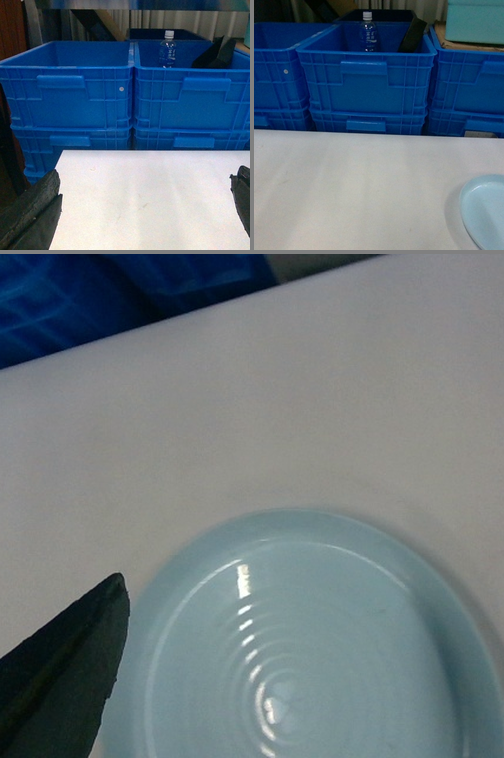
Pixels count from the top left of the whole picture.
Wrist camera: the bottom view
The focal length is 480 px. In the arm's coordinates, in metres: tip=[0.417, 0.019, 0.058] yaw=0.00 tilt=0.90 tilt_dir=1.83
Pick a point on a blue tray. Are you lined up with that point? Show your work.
Blue tray: pixel (308, 645)
Spot straight below the gripper: (389, 626)
Gap right in the image ≈ -0.039 m
Gap up in the image ≈ -0.009 m
Image right, in the arm's axes = (cos(yaw), sin(yaw)) = (cos(0.00), sin(0.00)) = (1.000, 0.000)
Image up, in the arm's axes = (-sin(yaw), cos(yaw)) = (0.000, 1.000)
Move = gap right × image right + gap up × image up = -0.039 × (1.000, 0.000) + (-0.009) × (0.000, 1.000) = (-0.039, -0.009) m
Target = tip + move = (0.417, 0.019) + (-0.039, -0.009) = (0.378, 0.010) m
Distance to move = √((-0.039)² + (-0.009)²) = 0.040 m
Lined up (within 0.02 m)? 0.040 ≥ 0.02, so no
